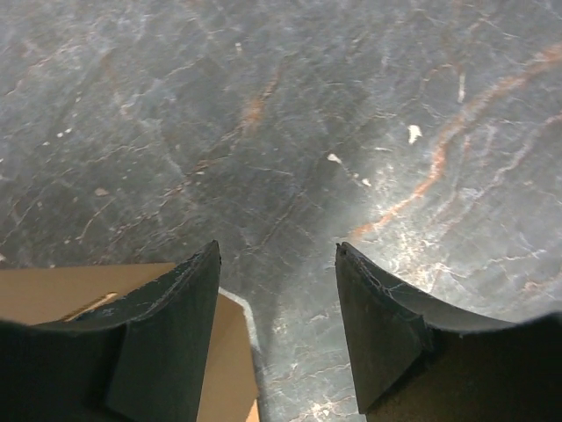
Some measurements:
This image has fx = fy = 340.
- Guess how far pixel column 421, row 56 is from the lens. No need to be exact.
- 19 cm
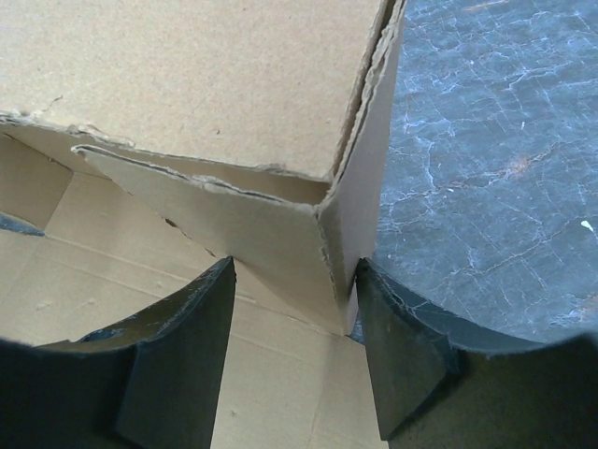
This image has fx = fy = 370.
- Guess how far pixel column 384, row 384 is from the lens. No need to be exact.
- 10 cm
